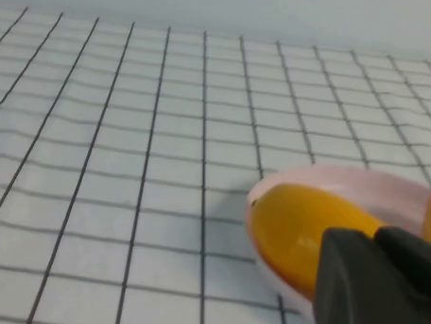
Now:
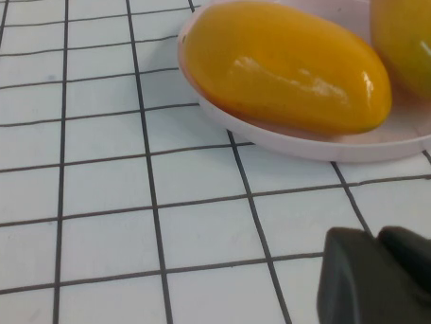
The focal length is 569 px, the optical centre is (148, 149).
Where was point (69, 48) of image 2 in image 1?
[146, 179]
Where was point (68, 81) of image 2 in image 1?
[141, 209]
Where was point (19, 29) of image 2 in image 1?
[105, 151]
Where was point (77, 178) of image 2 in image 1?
[136, 303]
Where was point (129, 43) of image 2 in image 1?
[199, 187]
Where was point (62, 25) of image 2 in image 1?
[144, 156]
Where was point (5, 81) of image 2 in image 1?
[86, 194]
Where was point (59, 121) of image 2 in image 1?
[127, 244]
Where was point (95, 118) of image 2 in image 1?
[160, 250]
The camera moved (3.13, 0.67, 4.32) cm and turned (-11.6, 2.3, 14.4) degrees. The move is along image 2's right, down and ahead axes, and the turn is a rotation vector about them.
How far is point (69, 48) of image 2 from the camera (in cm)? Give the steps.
Same point in image 1: (146, 179)
Lens distortion: small
Corrected for the turn = (146, 179) rotated by (11.6, -2.3, -14.4) degrees = (116, 67)
Disparity in x = 116 − 69 = 47 px
Pixels from centre = 116 − 148 = -32 px
Depth = (focal length × move right − pixels from centre × move ahead) ÷ disparity = (569 × 3.13 − (-32) × 4.32) ÷ 47 = (1780.97 − (-138.24)) ÷ 47 = 1919.21 ÷ 47 = 40.8 cm
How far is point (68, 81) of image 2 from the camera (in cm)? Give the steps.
Same point in image 1: (141, 209)
Lens distortion: small
Corrected for the turn = (141, 209) rotated by (11.6, -2.3, -14.4) degrees = (119, 97)
Disparity in x = 119 − 68 = 51 px
Pixels from centre = 119 − 148 = -29 px
Depth = (focal length × move right − pixels from centre × move ahead) ÷ disparity = (569 × 3.13 − (-29) × 4.32) ÷ 51 = (1780.97 − (-125.28)) ÷ 51 = 1906.25 ÷ 51 = 37.4 cm
